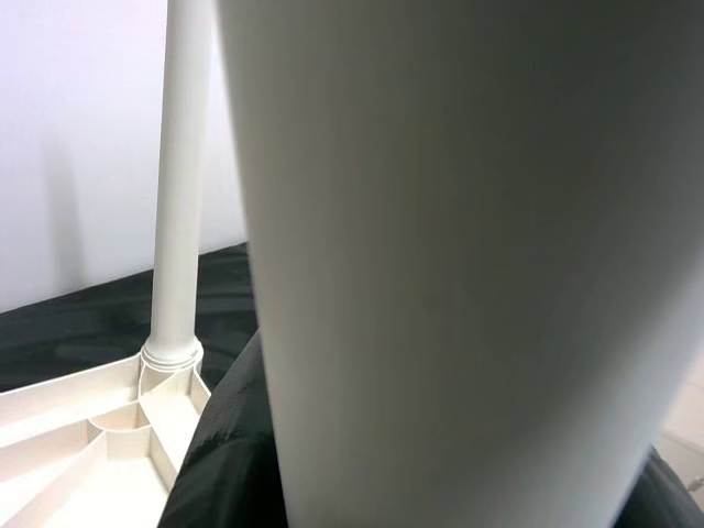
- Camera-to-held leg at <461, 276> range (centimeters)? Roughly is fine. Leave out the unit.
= 5
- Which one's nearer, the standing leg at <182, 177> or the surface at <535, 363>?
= surface at <535, 363>
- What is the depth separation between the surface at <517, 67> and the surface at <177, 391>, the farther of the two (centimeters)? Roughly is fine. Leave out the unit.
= 36
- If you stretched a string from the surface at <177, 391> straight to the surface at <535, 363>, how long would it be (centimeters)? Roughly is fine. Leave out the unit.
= 41
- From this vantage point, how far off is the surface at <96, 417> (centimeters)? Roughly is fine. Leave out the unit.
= 35
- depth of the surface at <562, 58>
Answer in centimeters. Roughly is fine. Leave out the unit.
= 4
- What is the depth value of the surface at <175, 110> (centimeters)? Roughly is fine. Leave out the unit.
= 33
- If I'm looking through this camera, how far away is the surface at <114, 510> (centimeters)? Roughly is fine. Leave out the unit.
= 31
